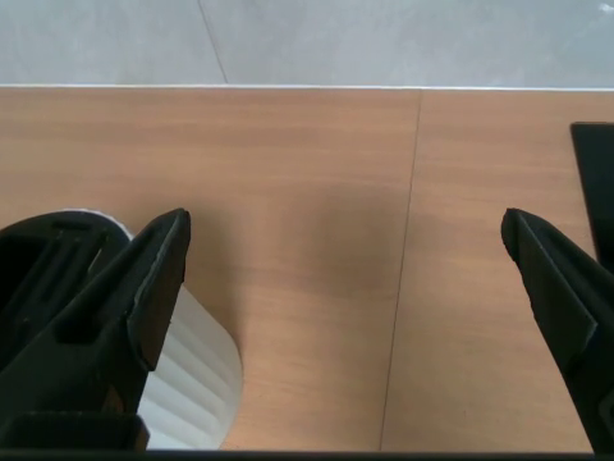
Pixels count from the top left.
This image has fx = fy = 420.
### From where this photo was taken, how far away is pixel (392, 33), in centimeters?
56.0 cm.

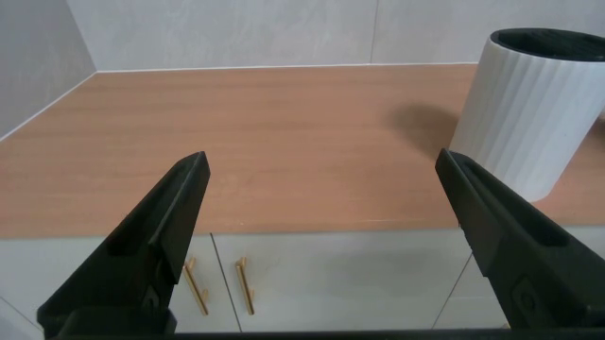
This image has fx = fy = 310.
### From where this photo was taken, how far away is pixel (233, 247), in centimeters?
42.8 cm.

